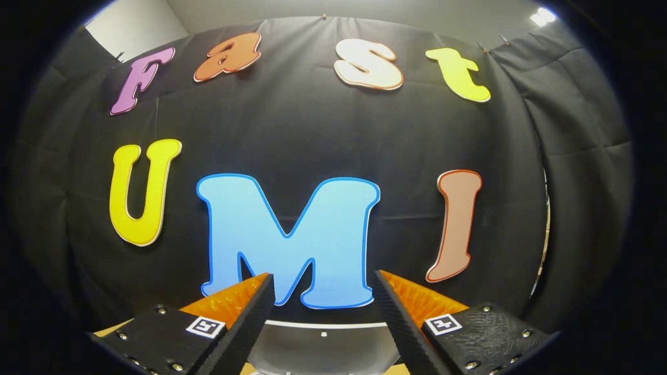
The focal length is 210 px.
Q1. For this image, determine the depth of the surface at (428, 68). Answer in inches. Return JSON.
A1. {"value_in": 17.9}

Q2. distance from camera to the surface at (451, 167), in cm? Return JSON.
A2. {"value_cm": 39.3}

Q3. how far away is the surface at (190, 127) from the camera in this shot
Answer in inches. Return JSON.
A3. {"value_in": 14.3}

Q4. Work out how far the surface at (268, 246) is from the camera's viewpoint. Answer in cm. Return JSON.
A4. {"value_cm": 32.2}

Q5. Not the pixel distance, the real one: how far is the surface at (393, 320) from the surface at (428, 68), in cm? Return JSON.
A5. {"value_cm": 64.0}

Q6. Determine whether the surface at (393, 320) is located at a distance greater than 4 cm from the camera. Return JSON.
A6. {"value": true}

